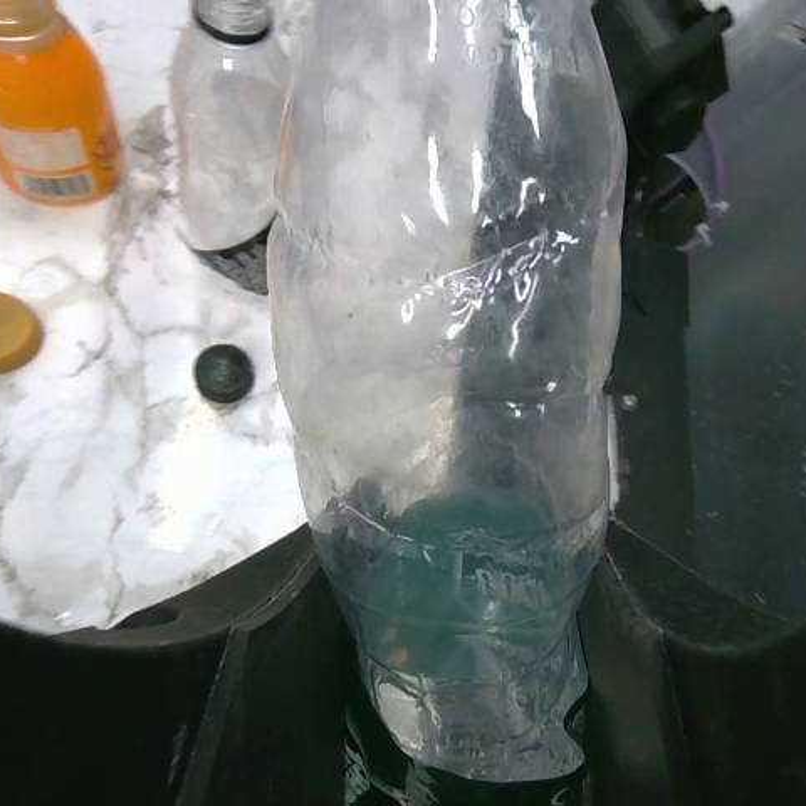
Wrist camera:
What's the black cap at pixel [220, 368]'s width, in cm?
approx. 2.8 cm
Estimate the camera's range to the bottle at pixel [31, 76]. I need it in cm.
approx. 28.9 cm
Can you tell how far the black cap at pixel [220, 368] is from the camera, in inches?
approx. 13.4 in
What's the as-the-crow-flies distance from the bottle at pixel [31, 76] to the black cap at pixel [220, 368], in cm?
approx. 15.1 cm
